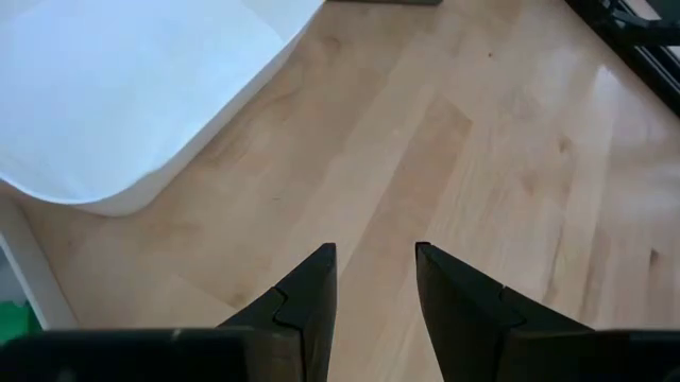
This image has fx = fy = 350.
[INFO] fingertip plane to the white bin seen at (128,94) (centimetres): 12.3
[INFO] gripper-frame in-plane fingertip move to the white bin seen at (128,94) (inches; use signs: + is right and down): [-5.7, -1.6]
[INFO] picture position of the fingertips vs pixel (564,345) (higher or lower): higher
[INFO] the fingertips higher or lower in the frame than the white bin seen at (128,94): lower
